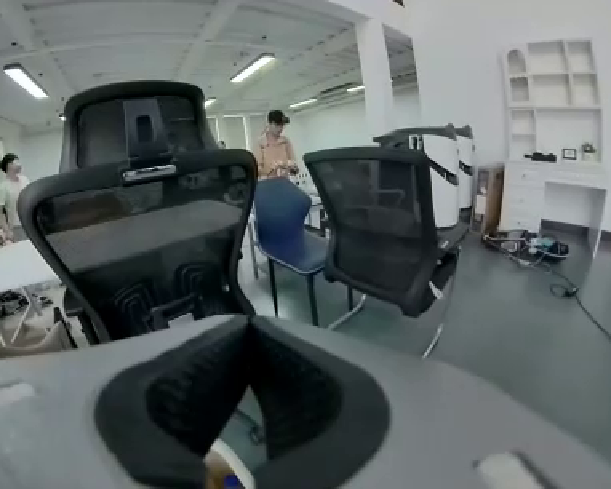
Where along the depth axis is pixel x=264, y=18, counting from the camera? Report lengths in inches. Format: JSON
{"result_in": 79.6}

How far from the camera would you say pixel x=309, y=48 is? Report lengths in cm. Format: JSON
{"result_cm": 310.9}

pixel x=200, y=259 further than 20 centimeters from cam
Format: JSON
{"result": true}

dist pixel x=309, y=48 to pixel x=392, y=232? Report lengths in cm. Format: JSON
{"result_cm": 377.3}

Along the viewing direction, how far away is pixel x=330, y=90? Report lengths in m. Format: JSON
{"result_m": 4.243}

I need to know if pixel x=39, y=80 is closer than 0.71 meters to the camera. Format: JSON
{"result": false}

